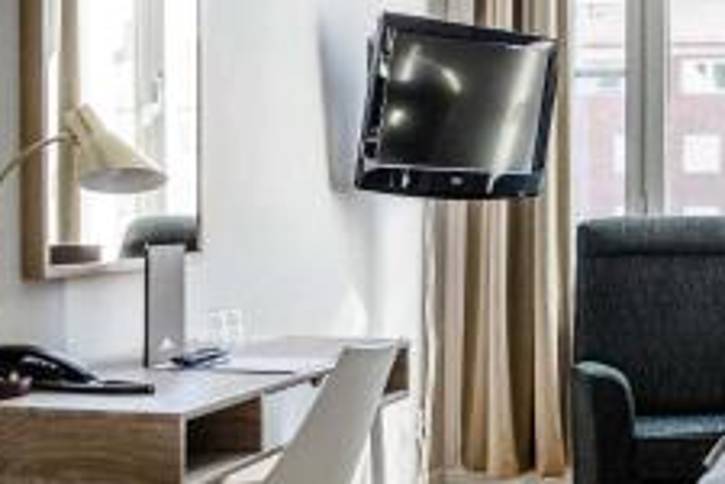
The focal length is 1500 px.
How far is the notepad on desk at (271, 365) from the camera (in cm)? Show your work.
Edge pixels: (214, 363), (331, 368)
Physical size ≈ 25.0 cm
Size in the image = √((331 − 214)² + (368 − 363)²) = 117 px
Distance = focal length × physical size ÷ size in the image = 1500 × 25.0 ÷ 117 = 320.5 cm
